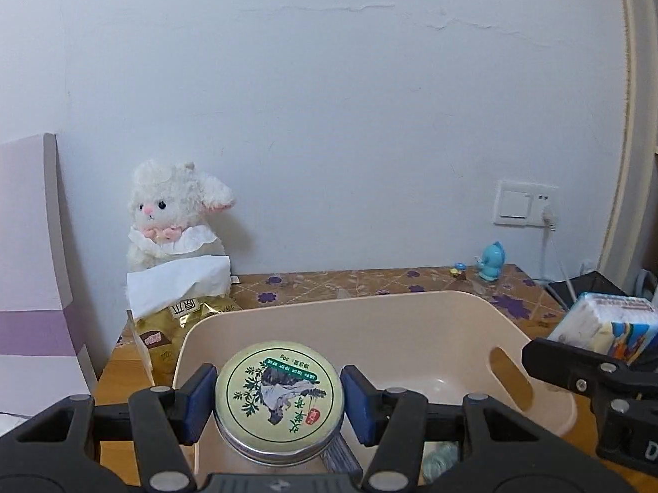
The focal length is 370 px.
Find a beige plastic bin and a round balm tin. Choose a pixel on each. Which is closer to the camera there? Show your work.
Beige plastic bin: pixel (430, 344), depth ≈ 37.9 cm
Round balm tin: pixel (278, 393), depth ≈ 13.3 cm
Comparison: 13.3 < 37.9
Closer: round balm tin
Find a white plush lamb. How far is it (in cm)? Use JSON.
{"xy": [169, 200], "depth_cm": 47.8}
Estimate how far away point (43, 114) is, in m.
0.487
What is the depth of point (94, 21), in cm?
42.6
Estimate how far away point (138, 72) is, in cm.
47.9
